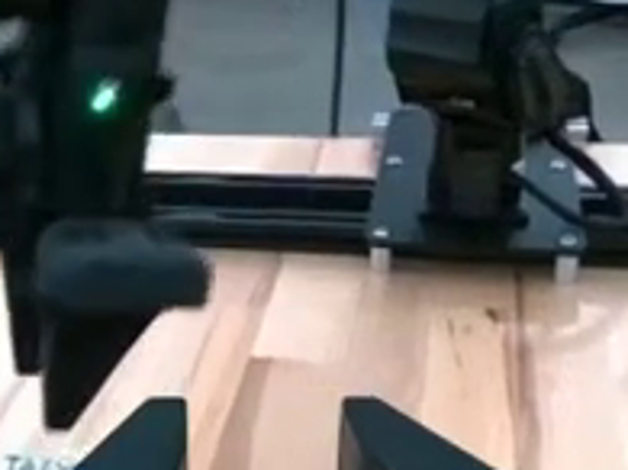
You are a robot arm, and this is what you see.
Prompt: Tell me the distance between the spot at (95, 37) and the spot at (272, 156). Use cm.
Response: 42.4 centimetres

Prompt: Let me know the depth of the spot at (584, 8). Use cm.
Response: 362.5 centimetres

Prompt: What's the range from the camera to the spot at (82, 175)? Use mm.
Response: 379 millimetres

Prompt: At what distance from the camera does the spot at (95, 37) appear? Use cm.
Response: 36.7 centimetres

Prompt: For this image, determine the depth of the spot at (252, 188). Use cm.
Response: 70.7 centimetres

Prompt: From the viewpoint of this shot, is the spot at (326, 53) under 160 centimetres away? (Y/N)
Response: N

